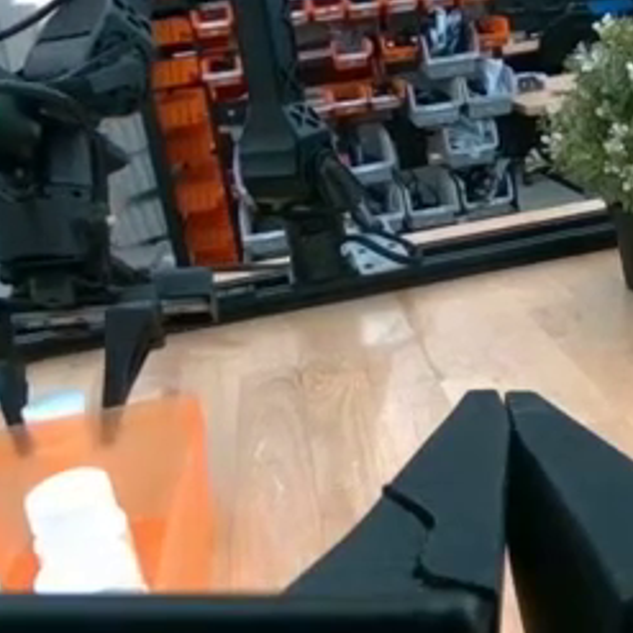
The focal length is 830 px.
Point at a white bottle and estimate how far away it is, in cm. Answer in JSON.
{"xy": [73, 511], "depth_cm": 36.3}
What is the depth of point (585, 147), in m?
0.646
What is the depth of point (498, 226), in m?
0.917
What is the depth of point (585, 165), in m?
0.642
